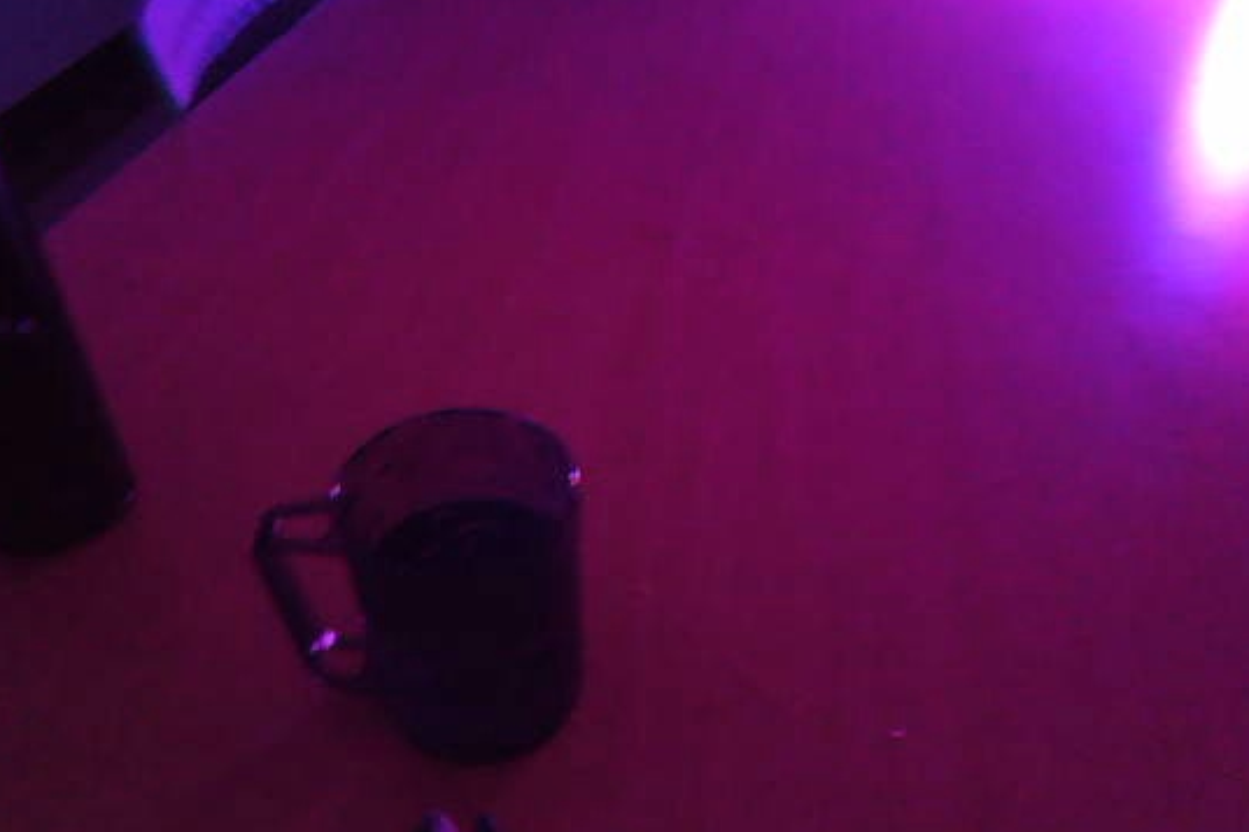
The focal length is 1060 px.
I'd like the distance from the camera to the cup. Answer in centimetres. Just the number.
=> 37.5
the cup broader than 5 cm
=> yes
